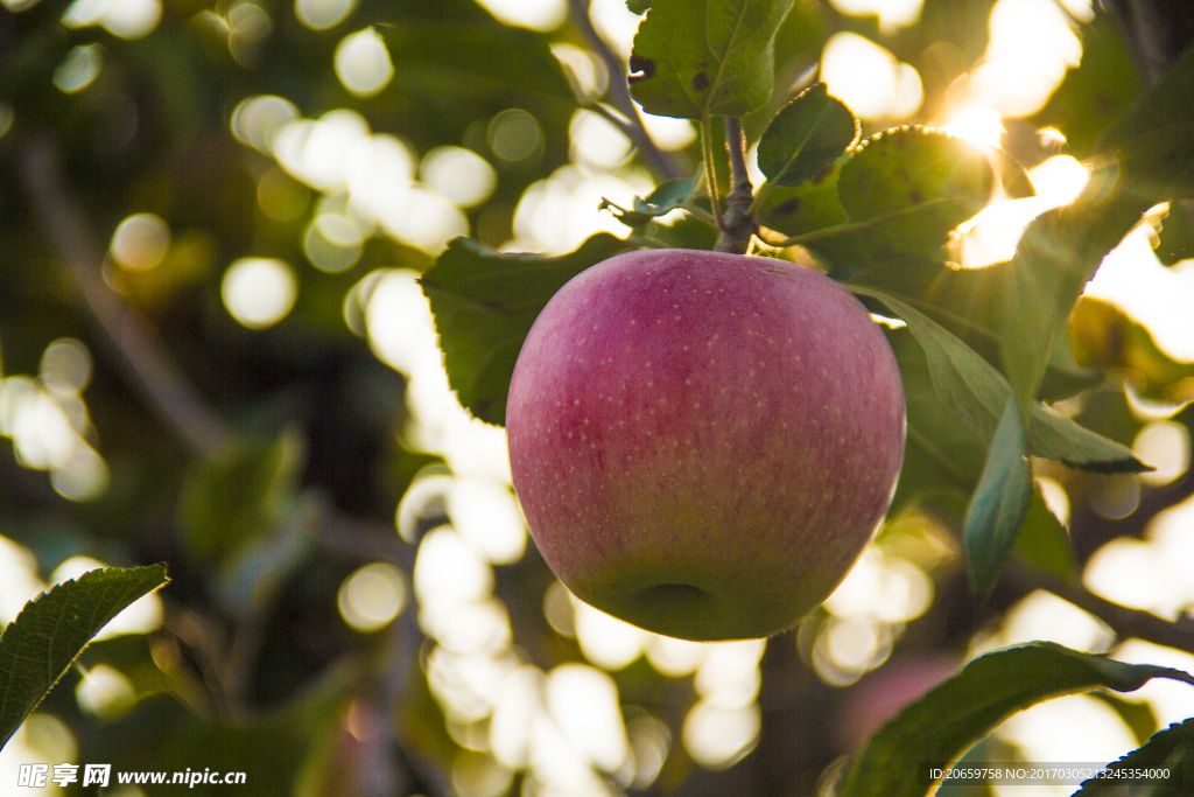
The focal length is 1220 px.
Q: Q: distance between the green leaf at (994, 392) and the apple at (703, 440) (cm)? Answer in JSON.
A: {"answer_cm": 6.4}
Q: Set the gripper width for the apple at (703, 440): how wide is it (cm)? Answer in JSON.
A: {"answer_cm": 7.6}
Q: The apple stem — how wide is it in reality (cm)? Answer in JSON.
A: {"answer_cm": 0.6}
